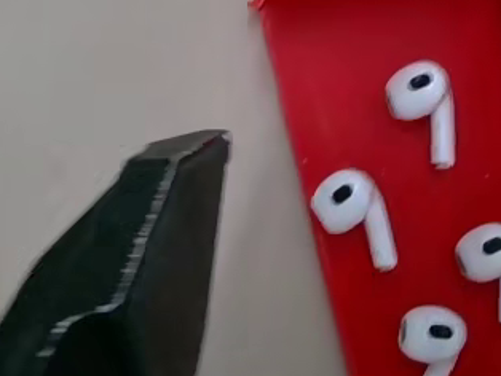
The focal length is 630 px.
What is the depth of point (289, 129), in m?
0.176
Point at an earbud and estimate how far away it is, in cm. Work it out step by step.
Position in the image: (347, 199)
Edge pixels: (337, 234), (386, 209)
Apparent span = √((386 - 337)² + (234 - 209)²) = 55 px
Real span ≈ 1.5 cm
Distance = focal length · real span / apparent span = 630 · 1.5 / 55 = 17.2 cm
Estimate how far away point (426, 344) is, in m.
0.173
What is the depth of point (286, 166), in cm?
17.7
